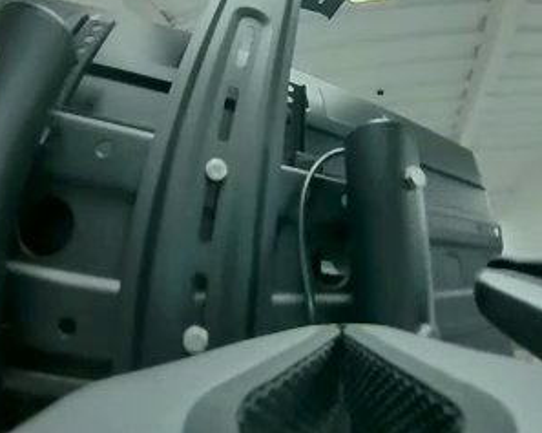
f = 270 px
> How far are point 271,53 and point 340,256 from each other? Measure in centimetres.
About 15.0 centimetres apart.
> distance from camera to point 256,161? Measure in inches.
Somewhere near 6.3 inches.
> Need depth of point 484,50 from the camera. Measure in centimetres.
Estimated at 111.7 centimetres.
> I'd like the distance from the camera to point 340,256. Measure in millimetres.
Looks like 171 millimetres.
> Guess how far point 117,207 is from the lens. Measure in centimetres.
Its depth is about 13.3 centimetres.
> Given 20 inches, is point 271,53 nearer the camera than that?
yes
